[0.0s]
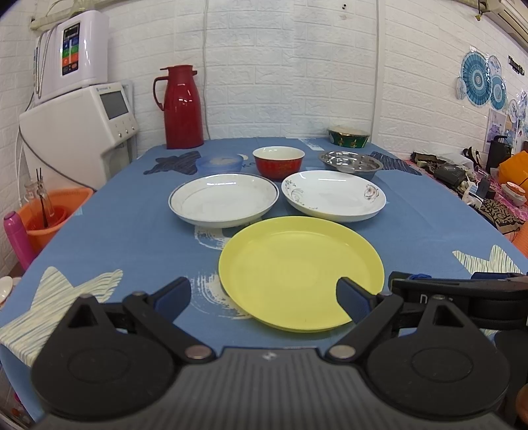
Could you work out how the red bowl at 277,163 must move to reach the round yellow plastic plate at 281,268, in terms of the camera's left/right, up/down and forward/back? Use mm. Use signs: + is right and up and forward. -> 0, -163, -185
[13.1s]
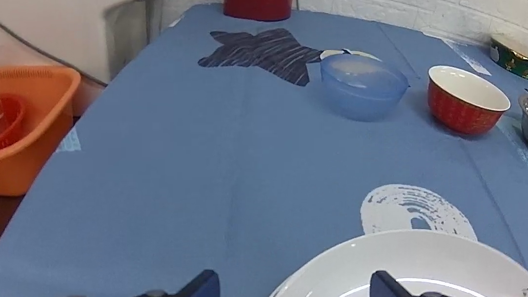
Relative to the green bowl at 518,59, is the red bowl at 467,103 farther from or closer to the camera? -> closer
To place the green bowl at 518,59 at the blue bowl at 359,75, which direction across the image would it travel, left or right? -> left
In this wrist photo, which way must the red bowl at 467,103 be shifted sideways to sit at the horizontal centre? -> left
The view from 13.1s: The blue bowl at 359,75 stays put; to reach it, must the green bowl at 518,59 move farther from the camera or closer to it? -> closer
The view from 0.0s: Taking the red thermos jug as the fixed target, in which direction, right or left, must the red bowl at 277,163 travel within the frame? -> left
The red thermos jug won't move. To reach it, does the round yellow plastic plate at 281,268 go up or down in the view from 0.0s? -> up
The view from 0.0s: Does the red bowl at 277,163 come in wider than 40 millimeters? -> Yep
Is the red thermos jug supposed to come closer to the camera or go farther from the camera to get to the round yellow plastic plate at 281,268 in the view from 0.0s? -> closer
